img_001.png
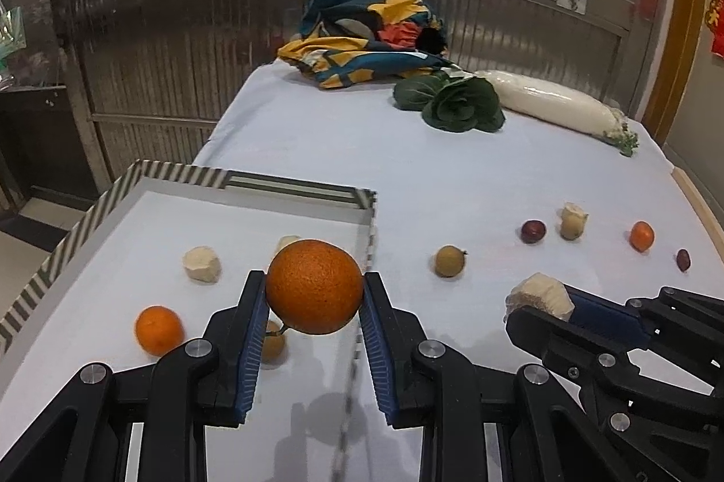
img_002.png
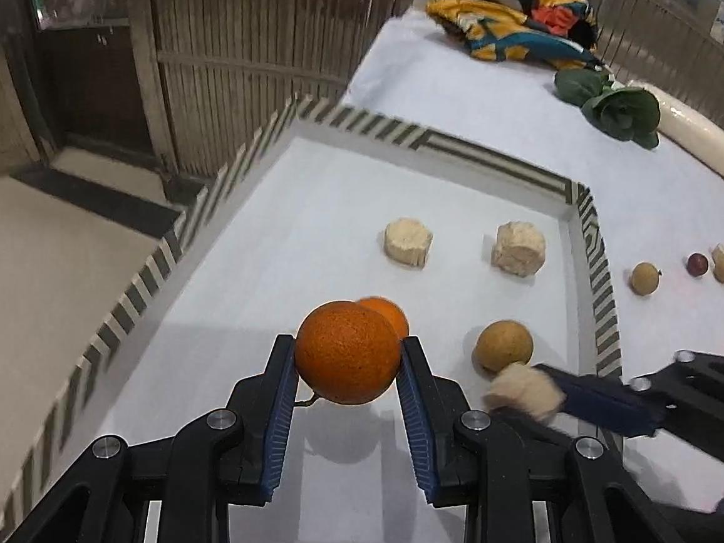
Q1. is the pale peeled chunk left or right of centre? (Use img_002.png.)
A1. right

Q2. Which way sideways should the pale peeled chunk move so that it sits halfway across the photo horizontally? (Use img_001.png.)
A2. right

